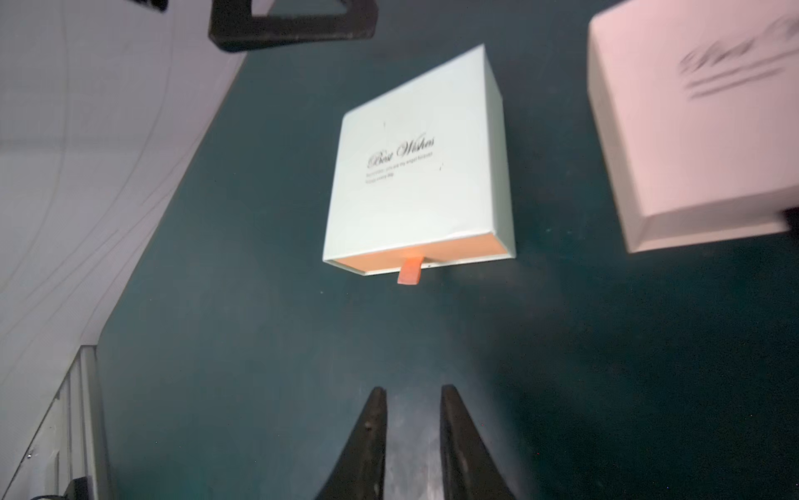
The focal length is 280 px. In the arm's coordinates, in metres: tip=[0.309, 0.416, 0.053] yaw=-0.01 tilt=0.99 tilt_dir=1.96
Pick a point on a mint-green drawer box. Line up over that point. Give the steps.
Mint-green drawer box: pixel (419, 159)
Where the gripper would land: (459, 403)
Gap right in the image: about 0.002 m
Gap up in the image: about 0.099 m
Image right, in the arm's axes = (cos(yaw), sin(yaw)) = (cos(-0.01), sin(-0.01)) = (1.000, -0.010)
Image up, in the arm's axes = (-sin(yaw), cos(yaw)) = (0.010, 1.000)
Move = gap right * image right + gap up * image up = 0.002 * (1.000, -0.010) + 0.099 * (0.010, 1.000) = (0.003, 0.099) m
Target = tip + move = (0.309, 0.416) + (0.003, 0.099) = (0.312, 0.515) m
Length of the move = sqrt(0.003^2 + 0.099^2) = 0.099 m
Lined up already (within 0.02 m)? 0.099 >= 0.02, so no
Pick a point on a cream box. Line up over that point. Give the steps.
Cream box: pixel (700, 109)
Where the gripper would land: (459, 403)
Gap right in the image: about 0.095 m
Gap up in the image: about 0.078 m
Image right, in the arm's axes = (cos(yaw), sin(yaw)) = (cos(-0.01), sin(-0.01)) = (1.000, -0.010)
Image up, in the arm's axes = (-sin(yaw), cos(yaw)) = (0.010, 1.000)
Move = gap right * image right + gap up * image up = 0.095 * (1.000, -0.010) + 0.078 * (0.010, 1.000) = (0.096, 0.077) m
Target = tip + move = (0.309, 0.416) + (0.096, 0.077) = (0.405, 0.493) m
Length of the move = sqrt(0.096^2 + 0.077^2) = 0.123 m
Lined up already (within 0.02 m)? 0.123 >= 0.02, so no
